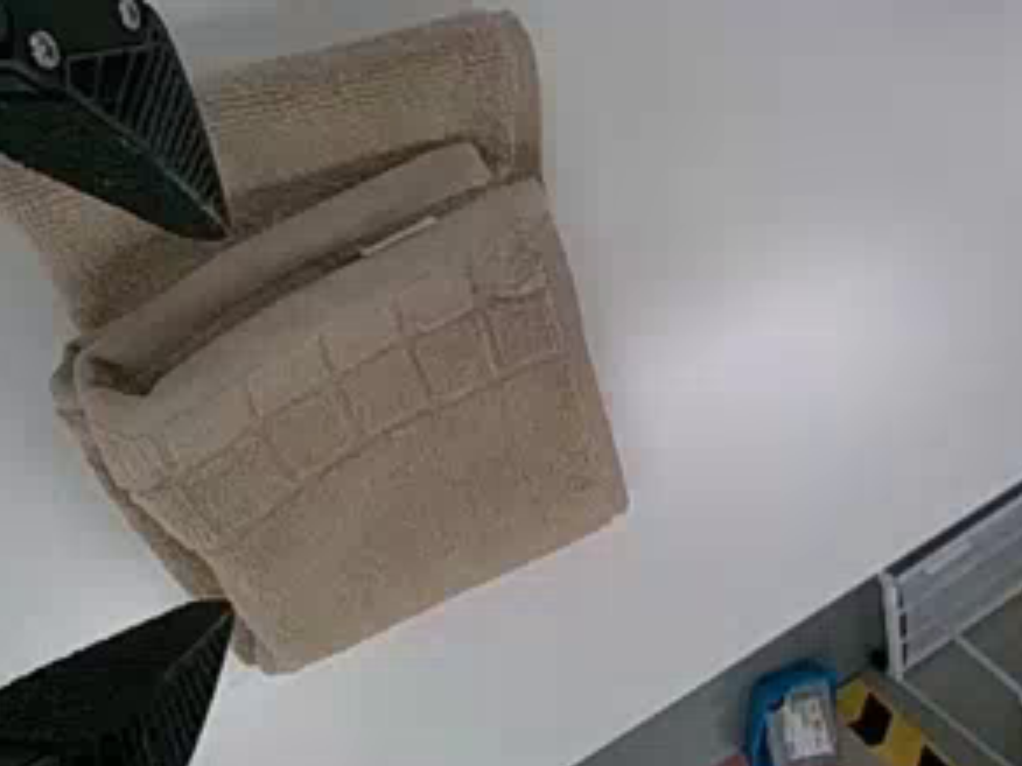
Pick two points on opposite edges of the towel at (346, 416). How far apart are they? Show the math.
Real size ≈ 21.3 cm
Opposite edges: (248, 63), (402, 616)
Size in pixels = √((402 − 248)² + (616 − 63)²) = 574 px
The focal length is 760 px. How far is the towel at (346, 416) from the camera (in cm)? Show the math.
Distance from the camera = focal length × real size / size in pixels = 760 × 21.3 / 574 = 28.2 cm
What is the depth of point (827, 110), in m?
0.345
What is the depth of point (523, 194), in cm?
26.8
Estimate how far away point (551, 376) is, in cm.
30.5
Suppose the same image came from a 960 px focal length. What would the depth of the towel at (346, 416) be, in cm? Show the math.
Distance from the camera = focal length × real size / size in pixels = 960 × 21.3 / 574 = 35.6 cm
